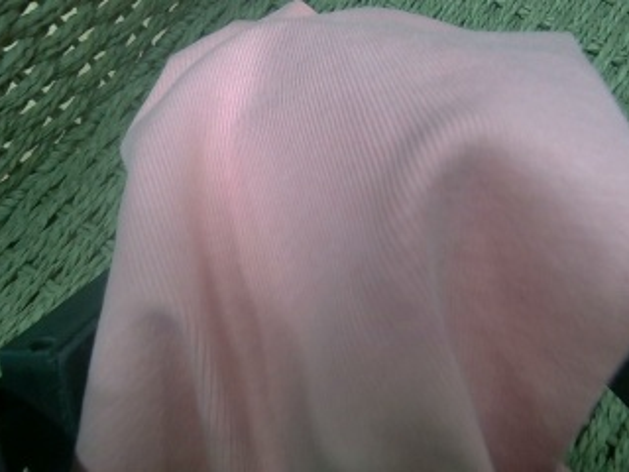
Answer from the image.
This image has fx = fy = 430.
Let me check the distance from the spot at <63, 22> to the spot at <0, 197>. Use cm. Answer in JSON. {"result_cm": 6.9}
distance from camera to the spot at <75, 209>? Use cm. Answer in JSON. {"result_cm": 16.4}
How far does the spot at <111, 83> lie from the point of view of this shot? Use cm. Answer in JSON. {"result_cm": 17.2}
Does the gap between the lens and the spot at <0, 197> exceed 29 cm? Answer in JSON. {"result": false}
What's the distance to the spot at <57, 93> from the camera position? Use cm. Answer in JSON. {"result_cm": 15.6}
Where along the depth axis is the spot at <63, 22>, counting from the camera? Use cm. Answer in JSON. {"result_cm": 14.2}
